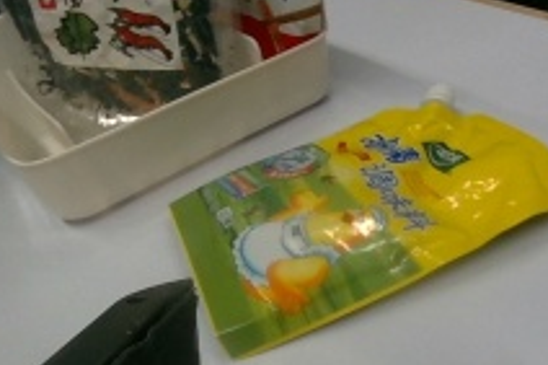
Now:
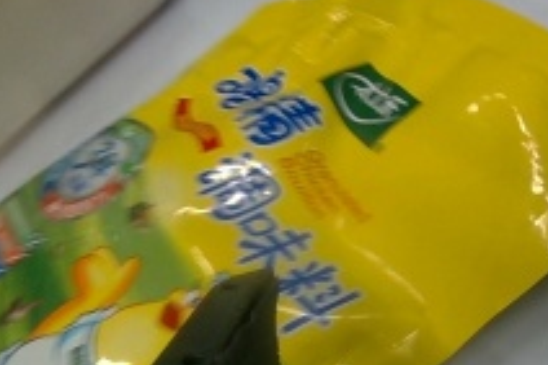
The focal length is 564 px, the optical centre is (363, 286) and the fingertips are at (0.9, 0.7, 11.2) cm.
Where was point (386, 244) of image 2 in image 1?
[449, 207]
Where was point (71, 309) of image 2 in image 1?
[290, 212]
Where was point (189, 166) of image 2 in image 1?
[354, 165]
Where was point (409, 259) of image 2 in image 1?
[460, 213]
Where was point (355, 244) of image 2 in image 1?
[434, 205]
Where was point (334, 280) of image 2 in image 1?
[426, 216]
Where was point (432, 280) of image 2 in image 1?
[472, 220]
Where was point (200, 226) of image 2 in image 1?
[360, 188]
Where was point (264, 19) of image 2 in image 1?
[385, 116]
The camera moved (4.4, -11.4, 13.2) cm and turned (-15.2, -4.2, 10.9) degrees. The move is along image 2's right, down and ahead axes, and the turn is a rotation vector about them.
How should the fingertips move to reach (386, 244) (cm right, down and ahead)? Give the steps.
Match in image 1: (449, 207)
Lens distortion: small
With the camera's turn undone = (449, 207) rotated by (15.2, 4.2, -10.9) degrees = (467, 22)
Parallax in y = 22 - 244 = -222 px
Pixels from centre = 22 - 286 = -264 px
Depth = (focal length * move down - pixels from centre * move ahead) / parallax = (564 * (-11.4) - (-264) * 13.2) / (-222) = (-6429.6 - (-3484.8)) / (-222) = -2944.8 / (-222) = 13.3 cm
Right of the camera = (x - centre x) * depth / focal length = (386 - 363) * 13.3 / 564 = 0.5 cm
Down from the camera = (y - centre y) * depth / focal length = (244 - 286) * 13.3 / 564 = -1.0 cm
Offset = (right, down, depth) - fingertips = (0.5, -1.0, 13.3) - (0.9, 0.7, 11.2) = (-0.4, -1.7, 2.1) cm
If I closed now, would that point be between the fingertips? no
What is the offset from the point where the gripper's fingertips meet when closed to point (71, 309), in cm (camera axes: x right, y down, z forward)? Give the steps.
Match in image 1: (290, 212)
Lens distortion: small
With the camera's turn undone = (290, 212) rotated by (15.2, 4.2, -10.9) degrees = (300, 65)
Parallax in y = 65 - 309 = -244 px
Pixels from centre = 65 - 286 = -221 px
Depth = (focal length * move down - pixels from centre * move ahead) / parallax = (564 * (-11.4) - (-221) * 13.2) / (-244) = (-6429.6 - (-2917.2)) / (-244) = -3512.4 / (-244) = 14.4 cm
Right of the camera = (x - centre x) * depth / focal length = (71 - 363) * 14.4 / 564 = -7.5 cm
Down from the camera = (y - centre y) * depth / focal length = (309 - 286) * 14.4 / 564 = 0.6 cm
Offset = (right, down, depth) - fingertips = (-7.5, 0.6, 14.4) - (0.9, 0.7, 11.2) = (-8.4, -0.1, 3.2) cm
If I closed now, would that point be between the fingertips? no
